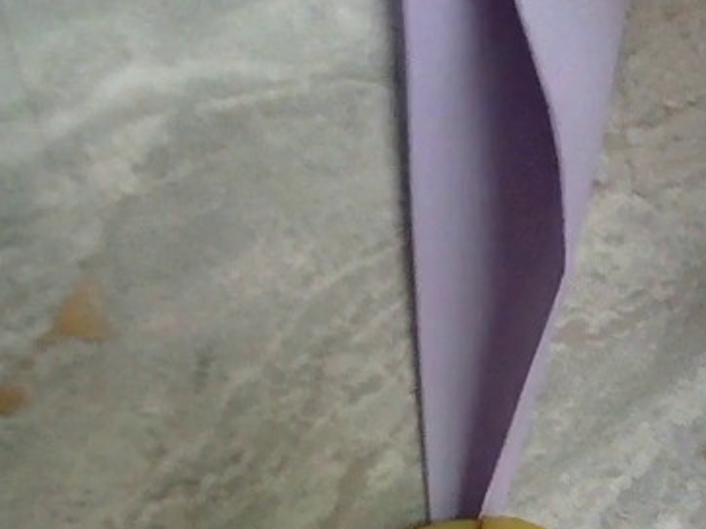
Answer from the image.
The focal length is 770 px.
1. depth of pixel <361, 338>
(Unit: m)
about 0.078 metres
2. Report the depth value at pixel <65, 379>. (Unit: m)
about 0.060 metres
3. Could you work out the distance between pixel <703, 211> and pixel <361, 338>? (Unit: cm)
about 7.2 centimetres
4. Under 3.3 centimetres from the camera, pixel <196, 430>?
no
